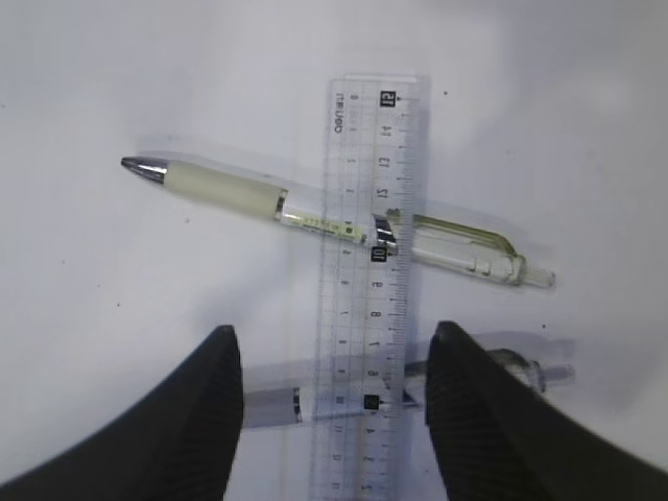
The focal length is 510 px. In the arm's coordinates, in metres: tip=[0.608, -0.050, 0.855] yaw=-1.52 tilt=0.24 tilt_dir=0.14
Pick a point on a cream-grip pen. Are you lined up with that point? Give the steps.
Cream-grip pen: pixel (444, 244)
Going straight down, the gripper lands at: (331, 277)
Error right in the picture ≈ 0.038 m
Error up in the picture ≈ 0.010 m
Picture right, in the arm's axes = (cos(yaw), sin(yaw)) = (cos(-1.52), sin(-1.52)) = (0.051, -0.999)
Picture up, in the arm's axes = (-sin(yaw), cos(yaw)) = (0.999, 0.051)
Move = error right × picture right + error up × picture up = 0.038 × (0.051, -0.999) + 0.010 × (0.999, 0.051) = (0.012, -0.037) m
Goal = tip + move = (0.608, -0.050) + (0.012, -0.037) = (0.620, -0.087) m
Length of the move = √(0.012² + (-0.037)²) = 0.039 m
Lined up (within 0.02 m)? 0.039 ≥ 0.02, so no
